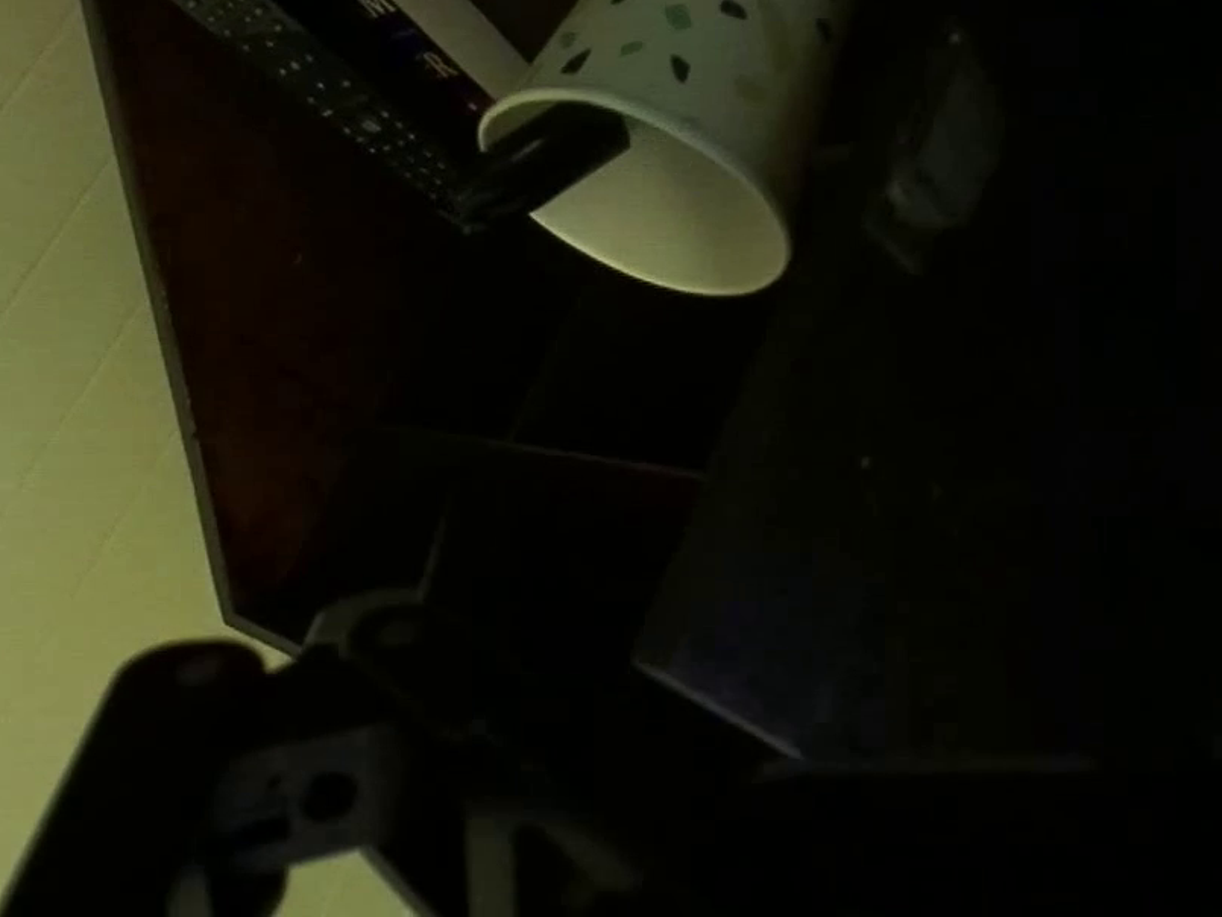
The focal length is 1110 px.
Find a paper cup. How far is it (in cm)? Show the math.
Position in the image: (697, 38)
Endpoints: (571, 12), (829, 78)
Size in pixels = √((829 - 571)² + (78 - 12)²) = 266 px
True size ≈ 6.9 cm
Distance = focal length · true size / size in pixels = 1110 · 6.9 / 266 = 28.8 cm
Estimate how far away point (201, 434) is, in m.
0.523
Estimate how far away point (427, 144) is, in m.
0.451
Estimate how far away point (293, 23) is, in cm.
41.0
